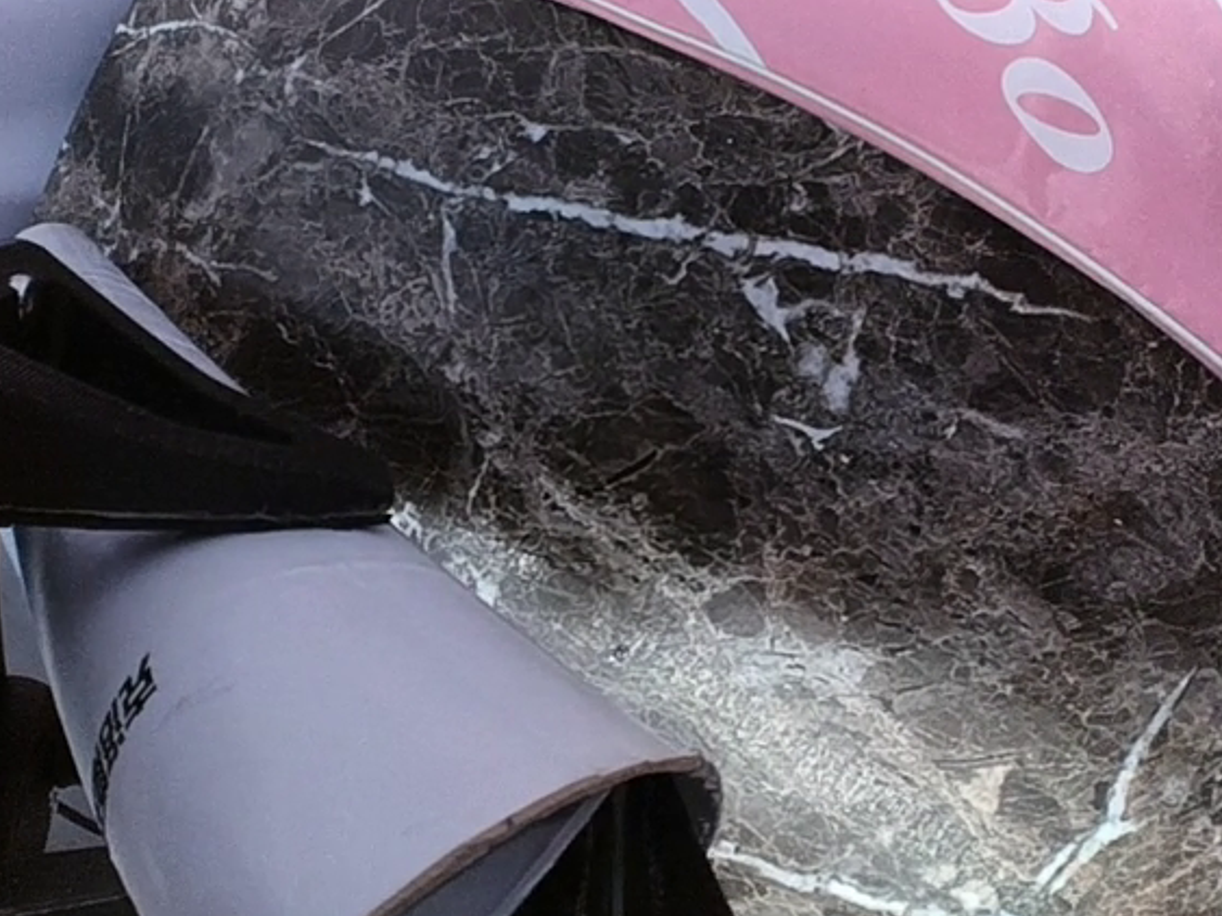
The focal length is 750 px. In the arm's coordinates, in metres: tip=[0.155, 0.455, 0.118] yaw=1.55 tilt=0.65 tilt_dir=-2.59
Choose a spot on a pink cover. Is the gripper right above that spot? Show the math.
Pink cover: pixel (1105, 70)
Going straight down, the gripper lands at: (770, 652)
Error right in the picture: about 0.102 m
Error up in the picture: about 0.149 m
Picture right, in the arm's axes = (cos(yaw), sin(yaw)) = (cos(1.55), sin(1.55)) = (0.021, 1.000)
Picture up, in the arm's axes = (-sin(yaw), cos(yaw)) = (-1.000, 0.021)
Move = error right * picture right + error up * picture up = 0.102 * (0.021, 1.000) + 0.149 * (-1.000, 0.021) = (-0.147, 0.105) m
New position = tip + move = (0.155, 0.455) + (-0.147, 0.105) = (0.008, 0.560) m
Length of the move = sqrt((-0.147)^2 + 0.105^2) = 0.181 m
Lined up (within 0.02 m)? 0.181 >= 0.02, so no
